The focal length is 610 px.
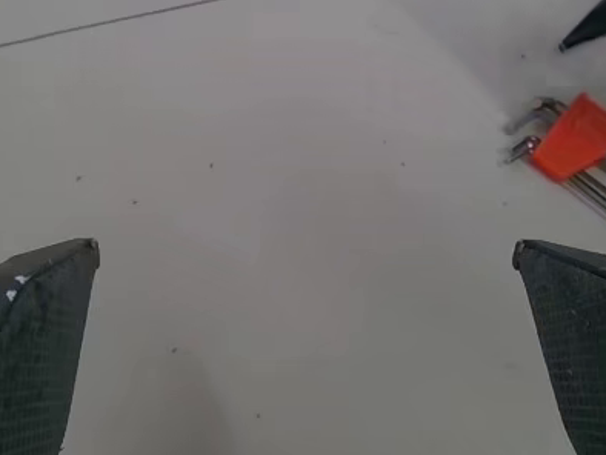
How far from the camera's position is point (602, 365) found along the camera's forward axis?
8.1 centimetres

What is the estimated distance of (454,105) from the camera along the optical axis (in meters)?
0.25

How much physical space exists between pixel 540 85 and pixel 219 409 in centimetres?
20.6

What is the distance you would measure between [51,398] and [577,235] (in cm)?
19.2

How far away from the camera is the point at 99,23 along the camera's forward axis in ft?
0.75

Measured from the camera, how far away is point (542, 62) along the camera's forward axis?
0.927ft

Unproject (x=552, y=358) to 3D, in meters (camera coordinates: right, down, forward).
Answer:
(0.037, 0.020, 0.095)

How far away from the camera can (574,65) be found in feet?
0.94

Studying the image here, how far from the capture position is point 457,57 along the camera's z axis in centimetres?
27.1

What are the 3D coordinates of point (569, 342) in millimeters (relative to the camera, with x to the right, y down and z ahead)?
(38, 16, 89)

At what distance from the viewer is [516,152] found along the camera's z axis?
238 mm

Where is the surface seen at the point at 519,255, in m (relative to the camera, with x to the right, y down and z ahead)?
(0.036, 0.005, 0.106)

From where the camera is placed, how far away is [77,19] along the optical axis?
0.748 ft

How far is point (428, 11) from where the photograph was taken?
289mm

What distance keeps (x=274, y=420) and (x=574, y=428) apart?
0.07m

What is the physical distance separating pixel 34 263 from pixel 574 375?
7.6 centimetres

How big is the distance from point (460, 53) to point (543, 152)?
63mm
